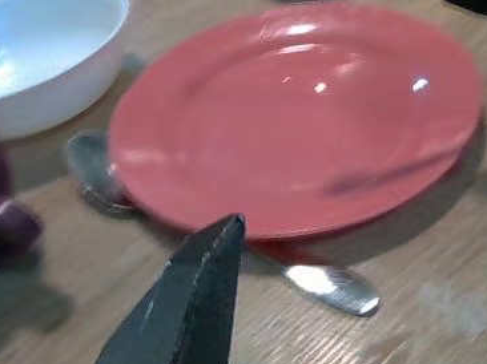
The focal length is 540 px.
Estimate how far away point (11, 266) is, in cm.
27.0
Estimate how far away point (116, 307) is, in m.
0.244
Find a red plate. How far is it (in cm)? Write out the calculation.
Position in the image: (298, 113)
Endpoints: (109, 159), (481, 84)
Apparent span = sqrt((481 - 109)^2 + (159 - 84)^2) = 379 px
True span: about 20.7 cm
Depth = focal length * true span / apparent span = 540 * 20.7 / 379 = 29.5 cm
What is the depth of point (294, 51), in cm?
36.9
